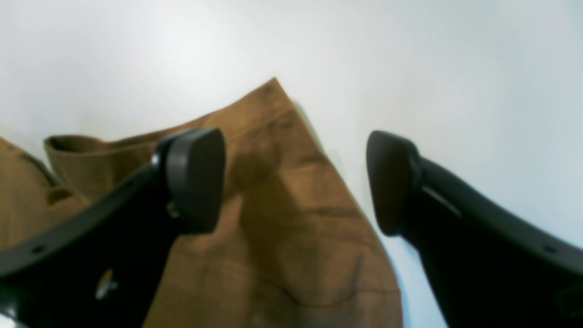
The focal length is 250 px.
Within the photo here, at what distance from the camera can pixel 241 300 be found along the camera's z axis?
157mm

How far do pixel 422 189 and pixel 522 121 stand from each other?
0.434ft

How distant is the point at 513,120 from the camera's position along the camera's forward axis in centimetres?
14.7

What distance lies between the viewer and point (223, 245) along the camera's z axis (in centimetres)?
15.8

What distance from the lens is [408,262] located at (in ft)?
0.502

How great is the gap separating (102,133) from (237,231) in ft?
0.371

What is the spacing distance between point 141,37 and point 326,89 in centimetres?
12.6

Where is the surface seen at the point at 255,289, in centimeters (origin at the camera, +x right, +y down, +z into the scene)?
(-2.3, 7.9, 15.7)

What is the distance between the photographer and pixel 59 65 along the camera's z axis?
6.62 inches

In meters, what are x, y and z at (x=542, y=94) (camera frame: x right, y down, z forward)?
(0.149, -0.042, 0.145)

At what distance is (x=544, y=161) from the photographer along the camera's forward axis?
0.145m

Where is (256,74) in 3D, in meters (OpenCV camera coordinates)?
(-0.022, -0.058, 0.159)

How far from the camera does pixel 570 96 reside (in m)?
0.144

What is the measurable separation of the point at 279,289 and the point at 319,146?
3.66 inches

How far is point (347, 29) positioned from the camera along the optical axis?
154 millimetres

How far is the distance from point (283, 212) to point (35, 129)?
0.181 metres

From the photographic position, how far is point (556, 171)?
0.474 feet

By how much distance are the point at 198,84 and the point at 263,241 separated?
109 mm
